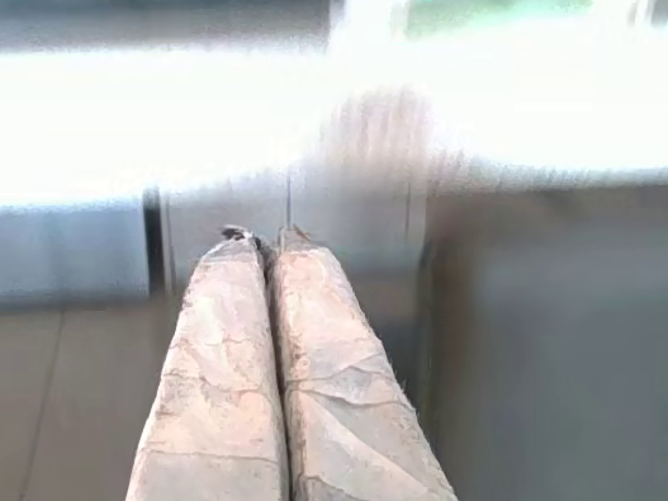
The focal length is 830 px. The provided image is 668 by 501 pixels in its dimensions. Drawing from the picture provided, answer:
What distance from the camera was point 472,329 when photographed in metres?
0.32

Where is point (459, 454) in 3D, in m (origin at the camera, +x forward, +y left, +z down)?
(0.341, -0.049, 0.082)

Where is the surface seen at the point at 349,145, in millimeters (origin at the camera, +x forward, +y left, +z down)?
(283, -4, -34)

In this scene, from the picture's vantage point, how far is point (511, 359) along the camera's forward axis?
0.33 m

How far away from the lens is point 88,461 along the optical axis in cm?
148.8

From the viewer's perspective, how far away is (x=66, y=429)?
1582 mm

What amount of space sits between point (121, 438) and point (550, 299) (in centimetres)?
137.9

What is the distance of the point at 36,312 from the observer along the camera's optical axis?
2.07 metres

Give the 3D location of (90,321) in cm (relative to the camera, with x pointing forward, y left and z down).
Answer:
(202.4, 61.3, 17.8)

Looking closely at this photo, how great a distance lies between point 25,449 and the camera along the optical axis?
1514 mm

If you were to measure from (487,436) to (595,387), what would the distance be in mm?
44

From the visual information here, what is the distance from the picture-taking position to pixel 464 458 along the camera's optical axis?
1.119 ft

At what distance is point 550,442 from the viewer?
34.2 centimetres

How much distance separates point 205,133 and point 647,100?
0.15m

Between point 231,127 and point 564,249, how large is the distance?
132 mm

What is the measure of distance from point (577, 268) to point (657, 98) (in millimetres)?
63

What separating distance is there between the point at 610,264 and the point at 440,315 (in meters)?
0.06

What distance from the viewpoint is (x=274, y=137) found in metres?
0.27
